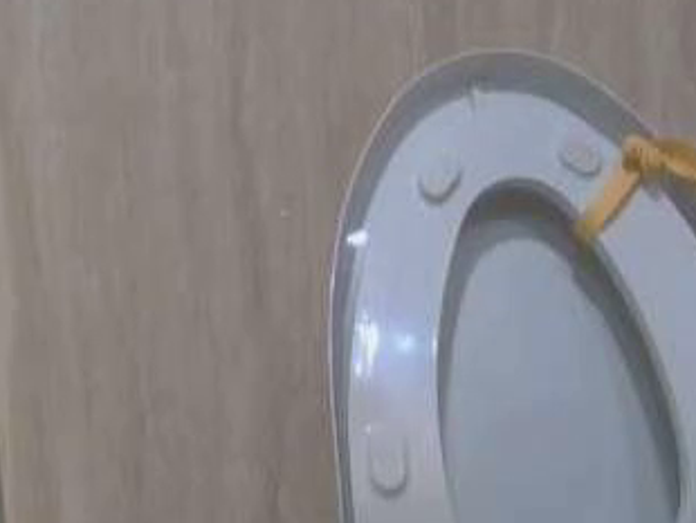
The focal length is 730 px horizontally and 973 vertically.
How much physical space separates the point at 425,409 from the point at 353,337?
0.251 feet

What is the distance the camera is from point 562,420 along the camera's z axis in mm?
719

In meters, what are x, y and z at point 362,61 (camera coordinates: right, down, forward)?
(0.014, -0.195, 0.992)

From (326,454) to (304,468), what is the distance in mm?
33

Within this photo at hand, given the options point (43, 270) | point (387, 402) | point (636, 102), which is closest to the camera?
point (387, 402)

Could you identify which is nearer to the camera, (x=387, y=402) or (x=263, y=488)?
(x=387, y=402)

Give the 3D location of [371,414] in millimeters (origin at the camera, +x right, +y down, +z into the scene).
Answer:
(18, 98, 633)

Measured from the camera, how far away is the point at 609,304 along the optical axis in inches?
28.46

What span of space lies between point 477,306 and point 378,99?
345mm

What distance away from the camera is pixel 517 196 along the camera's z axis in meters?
0.721

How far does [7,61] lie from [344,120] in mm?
449

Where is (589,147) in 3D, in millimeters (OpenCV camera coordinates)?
(214, -76, 721)

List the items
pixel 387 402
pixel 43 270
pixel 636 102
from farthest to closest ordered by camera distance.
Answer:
pixel 636 102, pixel 43 270, pixel 387 402

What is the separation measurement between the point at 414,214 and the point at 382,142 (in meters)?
0.062

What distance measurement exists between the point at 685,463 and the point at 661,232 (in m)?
0.154

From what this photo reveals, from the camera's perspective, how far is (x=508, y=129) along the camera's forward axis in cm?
72.6

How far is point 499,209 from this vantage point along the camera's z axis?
0.721 meters

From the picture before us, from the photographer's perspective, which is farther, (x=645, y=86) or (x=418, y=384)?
(x=645, y=86)

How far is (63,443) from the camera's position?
3.002ft

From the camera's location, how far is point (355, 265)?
678 millimetres

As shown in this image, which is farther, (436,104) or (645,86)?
(645,86)

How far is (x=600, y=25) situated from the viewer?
41.51 inches

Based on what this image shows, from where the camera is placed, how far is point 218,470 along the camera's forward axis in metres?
0.950
